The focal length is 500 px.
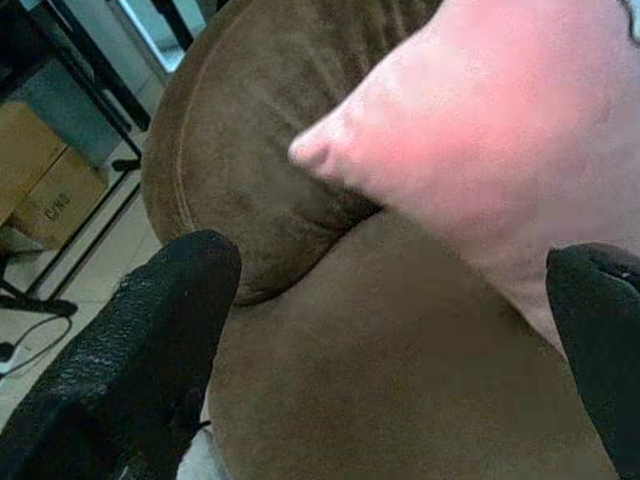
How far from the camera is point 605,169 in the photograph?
0.727ft

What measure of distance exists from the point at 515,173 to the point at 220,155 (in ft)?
1.404

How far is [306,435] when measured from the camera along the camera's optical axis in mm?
513

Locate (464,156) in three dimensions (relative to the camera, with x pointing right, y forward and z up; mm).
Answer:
(69, 232, 40)

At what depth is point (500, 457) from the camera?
16.56 inches

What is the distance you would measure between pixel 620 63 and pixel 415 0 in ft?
1.375

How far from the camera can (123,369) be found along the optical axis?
2.48 inches

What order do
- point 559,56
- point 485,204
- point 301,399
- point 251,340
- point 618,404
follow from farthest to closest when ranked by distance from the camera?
point 251,340
point 301,399
point 485,204
point 559,56
point 618,404

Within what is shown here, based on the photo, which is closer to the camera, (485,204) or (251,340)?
(485,204)

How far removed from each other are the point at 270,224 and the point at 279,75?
187 mm

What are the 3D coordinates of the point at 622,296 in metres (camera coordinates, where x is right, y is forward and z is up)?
(0.047, 0.074, -0.009)

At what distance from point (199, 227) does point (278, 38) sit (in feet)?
0.825

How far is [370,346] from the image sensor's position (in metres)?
0.544

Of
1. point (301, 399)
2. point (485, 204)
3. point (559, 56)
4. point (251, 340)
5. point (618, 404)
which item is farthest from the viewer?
point (251, 340)

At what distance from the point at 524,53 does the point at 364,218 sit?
515 mm

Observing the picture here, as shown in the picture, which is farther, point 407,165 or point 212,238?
point 407,165

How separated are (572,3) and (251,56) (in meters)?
0.462

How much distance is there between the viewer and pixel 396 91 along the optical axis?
0.782 feet

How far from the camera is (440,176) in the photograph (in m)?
0.241

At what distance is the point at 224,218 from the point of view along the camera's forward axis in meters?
0.604

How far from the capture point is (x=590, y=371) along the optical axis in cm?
8.6

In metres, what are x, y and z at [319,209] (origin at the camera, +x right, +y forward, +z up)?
(0.000, 0.671, 0.042)

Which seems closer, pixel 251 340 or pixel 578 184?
pixel 578 184
